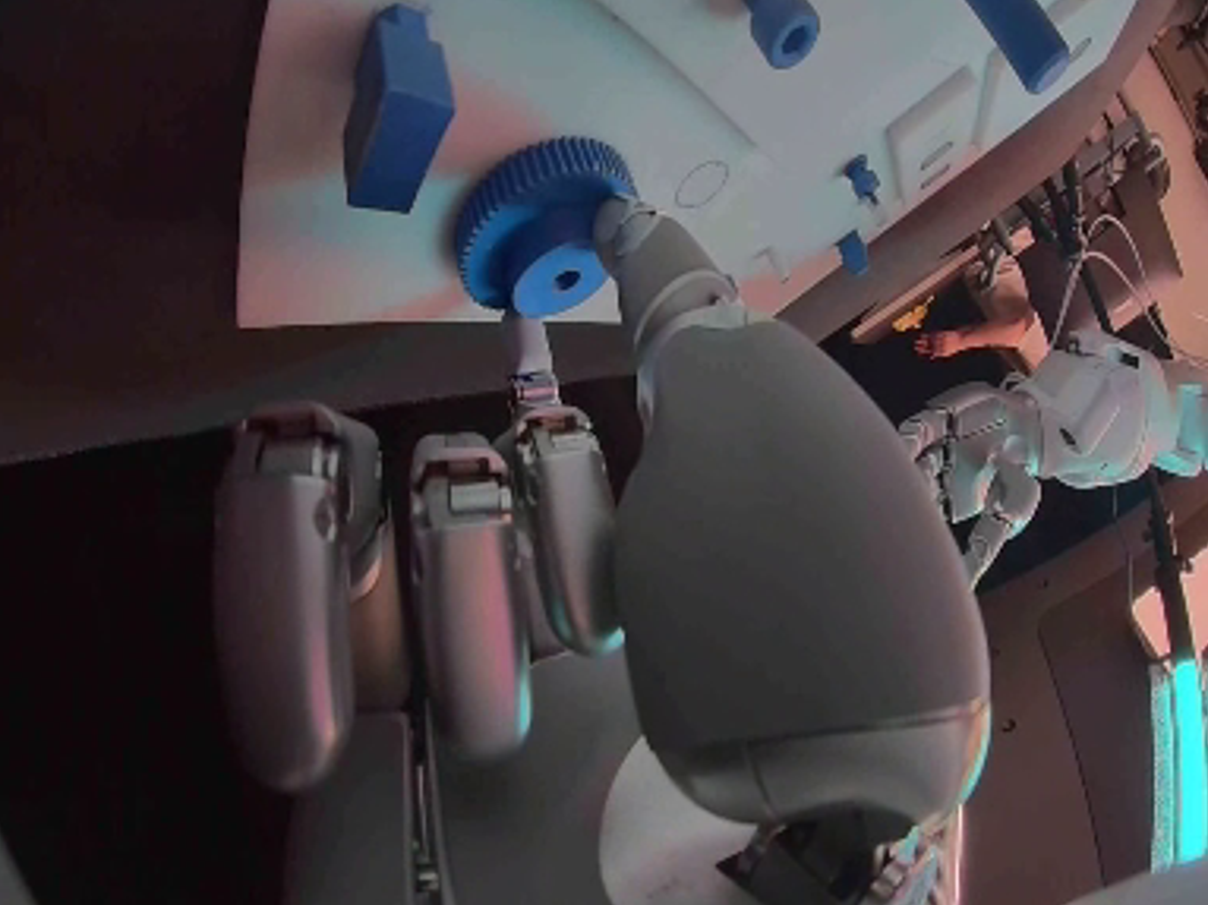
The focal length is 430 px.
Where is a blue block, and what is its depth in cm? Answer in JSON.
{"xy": [398, 102], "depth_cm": 5.0}
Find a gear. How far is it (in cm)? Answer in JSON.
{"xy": [544, 225], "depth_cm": 11.3}
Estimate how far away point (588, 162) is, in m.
0.106
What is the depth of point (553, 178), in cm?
10.2
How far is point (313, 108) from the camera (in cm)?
6.3
